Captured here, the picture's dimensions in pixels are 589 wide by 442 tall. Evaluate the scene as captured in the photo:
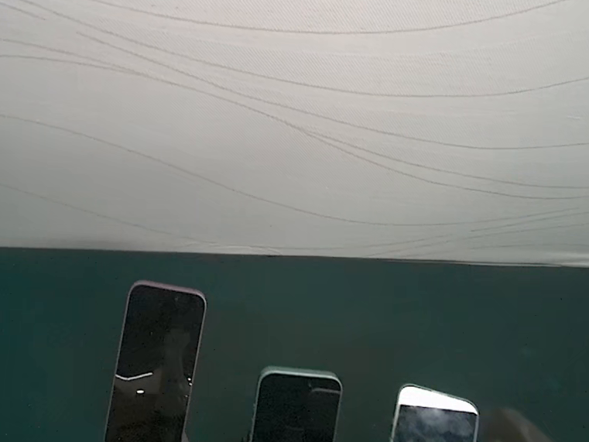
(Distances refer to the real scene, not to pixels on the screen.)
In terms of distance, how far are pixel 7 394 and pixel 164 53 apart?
14.89 inches

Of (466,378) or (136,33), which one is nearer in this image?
(136,33)

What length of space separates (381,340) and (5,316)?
1.535ft

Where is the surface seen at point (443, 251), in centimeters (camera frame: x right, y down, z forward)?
(21.9, 3.8, 83.2)

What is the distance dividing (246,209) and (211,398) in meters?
0.223

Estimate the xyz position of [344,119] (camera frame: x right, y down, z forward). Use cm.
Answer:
(5.7, -11.6, 62.3)

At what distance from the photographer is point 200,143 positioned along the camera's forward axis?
2.006ft

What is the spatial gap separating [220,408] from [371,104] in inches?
14.36

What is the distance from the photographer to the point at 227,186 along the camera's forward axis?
667 millimetres

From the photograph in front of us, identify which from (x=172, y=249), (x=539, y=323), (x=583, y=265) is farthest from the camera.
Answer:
(x=583, y=265)

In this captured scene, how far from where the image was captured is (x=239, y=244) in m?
0.749

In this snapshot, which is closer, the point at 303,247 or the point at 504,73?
the point at 504,73

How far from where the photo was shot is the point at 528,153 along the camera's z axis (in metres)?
0.715

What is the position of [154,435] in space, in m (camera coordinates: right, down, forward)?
(-0.131, 0.180, 0.493)

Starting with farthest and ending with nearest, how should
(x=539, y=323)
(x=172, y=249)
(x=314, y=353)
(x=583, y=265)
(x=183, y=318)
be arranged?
(x=583, y=265) → (x=539, y=323) → (x=172, y=249) → (x=314, y=353) → (x=183, y=318)

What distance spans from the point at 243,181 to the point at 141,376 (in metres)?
0.267

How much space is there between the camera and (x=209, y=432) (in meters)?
0.581

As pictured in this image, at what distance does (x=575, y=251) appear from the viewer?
0.881 meters

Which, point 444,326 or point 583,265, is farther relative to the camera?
point 583,265

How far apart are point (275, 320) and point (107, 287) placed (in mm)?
219

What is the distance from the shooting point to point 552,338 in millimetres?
785

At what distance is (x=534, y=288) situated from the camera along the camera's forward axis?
2.762 feet

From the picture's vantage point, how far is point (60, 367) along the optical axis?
0.585 metres
